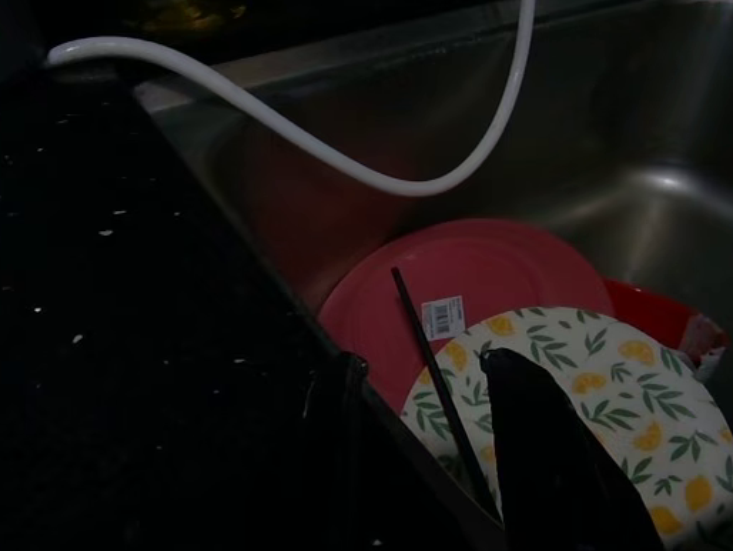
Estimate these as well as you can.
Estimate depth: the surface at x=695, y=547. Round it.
The surface at x=695, y=547 sits about 0.28 meters away.
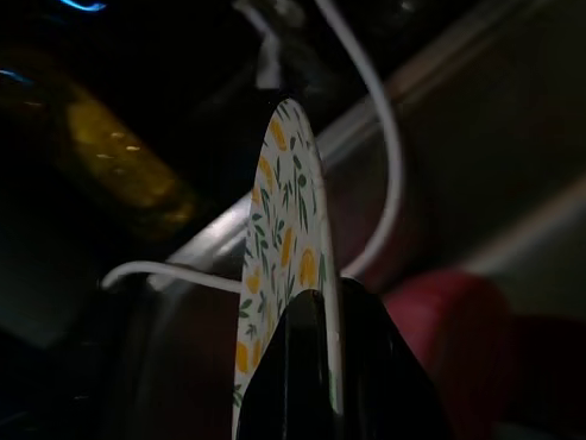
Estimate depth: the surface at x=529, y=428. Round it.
The surface at x=529, y=428 sits about 0.29 meters away.
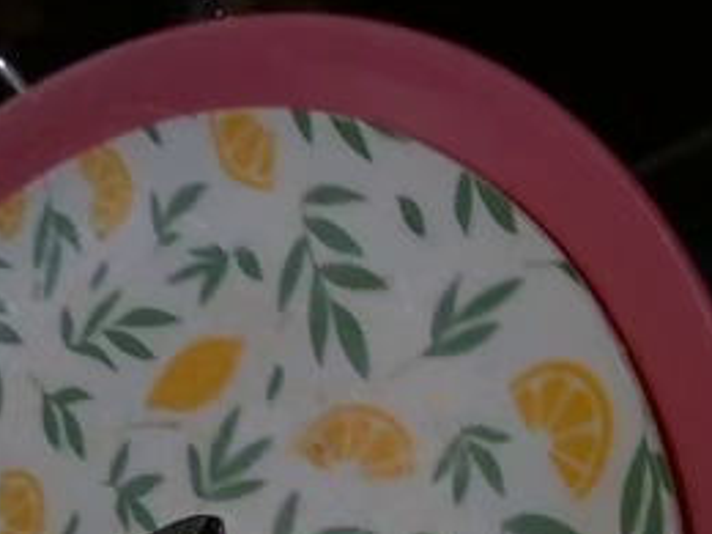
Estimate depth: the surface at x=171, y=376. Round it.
The surface at x=171, y=376 sits about 0.18 meters away.
